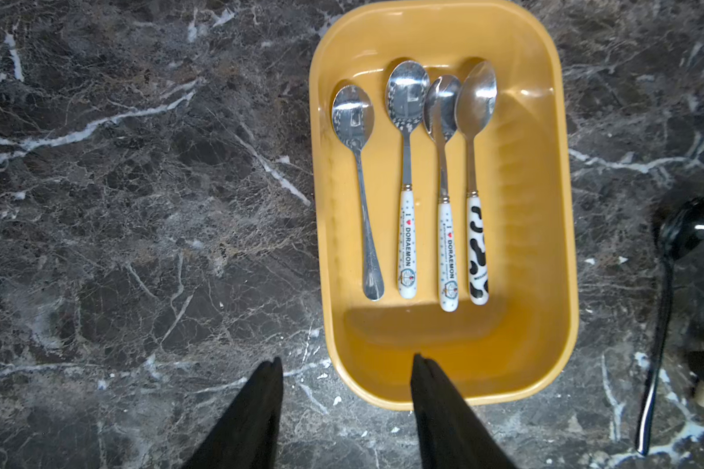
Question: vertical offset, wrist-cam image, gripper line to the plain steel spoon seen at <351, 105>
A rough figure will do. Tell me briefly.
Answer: Target offset 5 centimetres up.

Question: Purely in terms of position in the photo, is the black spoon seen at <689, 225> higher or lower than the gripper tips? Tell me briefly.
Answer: The black spoon seen at <689, 225> is higher in the photo.

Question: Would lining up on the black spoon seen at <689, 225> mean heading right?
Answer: yep

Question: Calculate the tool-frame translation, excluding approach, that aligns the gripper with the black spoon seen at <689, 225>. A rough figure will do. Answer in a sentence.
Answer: It's 29 centimetres right and 4 centimetres down.

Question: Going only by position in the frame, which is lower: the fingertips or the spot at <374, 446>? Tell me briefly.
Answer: In the frame, the spot at <374, 446> appears lower than the fingertips.

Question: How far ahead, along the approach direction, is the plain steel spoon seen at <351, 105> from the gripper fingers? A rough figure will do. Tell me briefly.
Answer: Estimated 18 centimetres.

